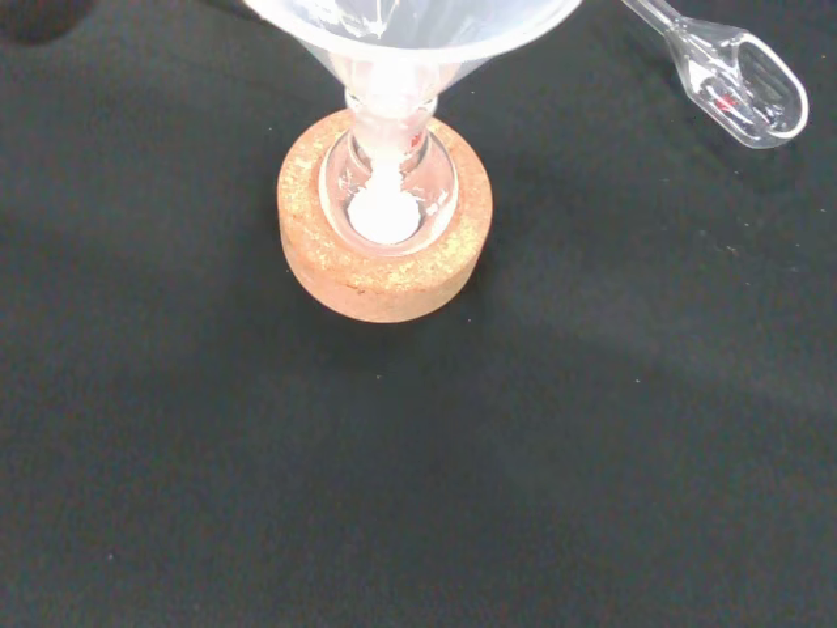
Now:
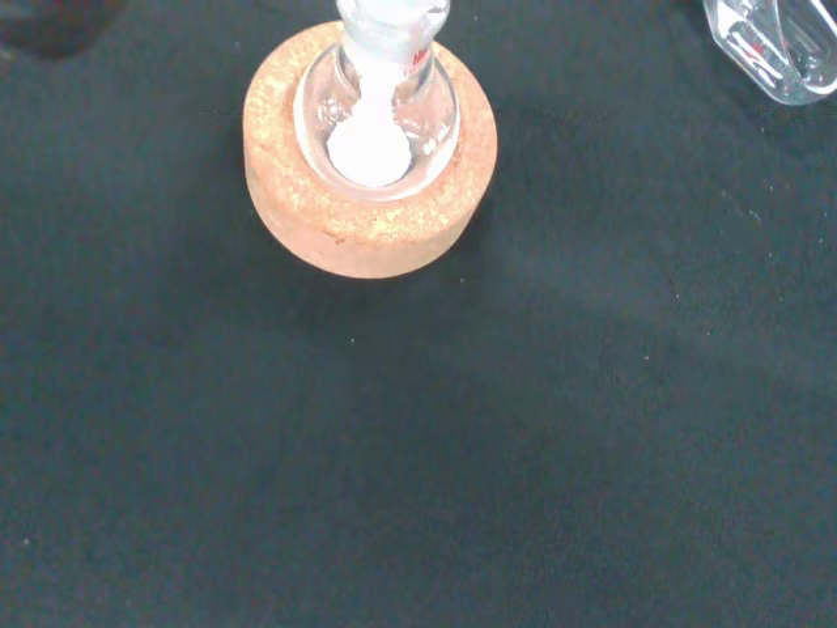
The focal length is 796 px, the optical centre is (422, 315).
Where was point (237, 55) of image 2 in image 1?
[270, 139]
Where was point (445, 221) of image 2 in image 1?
[450, 271]
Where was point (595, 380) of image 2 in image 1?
[592, 402]
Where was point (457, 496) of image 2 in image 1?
[472, 509]
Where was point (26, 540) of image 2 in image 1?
[111, 556]
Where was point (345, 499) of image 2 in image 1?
[376, 514]
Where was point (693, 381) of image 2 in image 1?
[681, 400]
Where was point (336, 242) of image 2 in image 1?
[358, 293]
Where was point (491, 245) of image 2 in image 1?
[494, 288]
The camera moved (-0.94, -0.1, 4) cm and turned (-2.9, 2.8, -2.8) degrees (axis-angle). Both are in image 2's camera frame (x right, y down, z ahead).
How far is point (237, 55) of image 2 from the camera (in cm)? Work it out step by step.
In image 1: (270, 139)
Lens distortion: small
Without the rotation = (270, 139) rotated by (2.9, -2.8, 2.8) degrees = (237, 86)
Disparity in y = 86 - 55 = 31 px
Pixels from centre = 86 - 315 = -229 px
Depth = (focal length * move down - pixels from centre * move ahead) / disparity = (796 * (-0.1) - (-229) * 4) / 31 = (-79.6 - (-916)) / 31 = 836.4 / 31 = 27.0 cm
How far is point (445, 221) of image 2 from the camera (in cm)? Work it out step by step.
In image 1: (450, 271)
Lens distortion: small
Without the rotation = (450, 271) rotated by (2.9, -2.8, 2.8) degrees = (414, 231)
Disparity in x = 414 - 445 = -31 px
Pixels from centre = 414 - 422 = -8 px
Depth = (focal length * move right - pixels from centre * move ahead) / disparity = (796 * (-0.94) - (-8) * 4) / (-31) = (-748.24 - (-32)) / (-31) = -716.24 / (-31) = 23.1 cm
